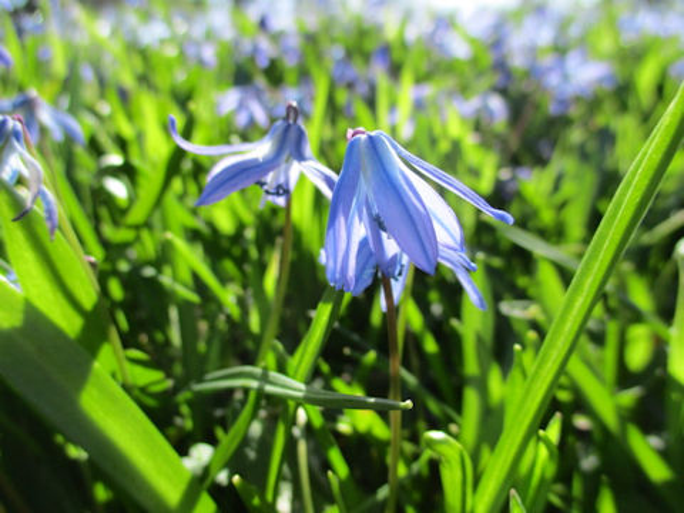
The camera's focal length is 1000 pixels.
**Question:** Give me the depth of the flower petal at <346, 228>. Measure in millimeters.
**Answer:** 100 mm

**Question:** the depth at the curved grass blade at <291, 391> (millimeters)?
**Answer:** 104 mm

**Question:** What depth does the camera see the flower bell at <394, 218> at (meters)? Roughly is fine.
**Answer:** 0.10 m

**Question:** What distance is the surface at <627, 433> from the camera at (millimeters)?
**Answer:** 124 mm

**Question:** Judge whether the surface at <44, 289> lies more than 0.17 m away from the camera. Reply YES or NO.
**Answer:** NO

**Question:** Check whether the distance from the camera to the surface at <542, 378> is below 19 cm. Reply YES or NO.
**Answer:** YES

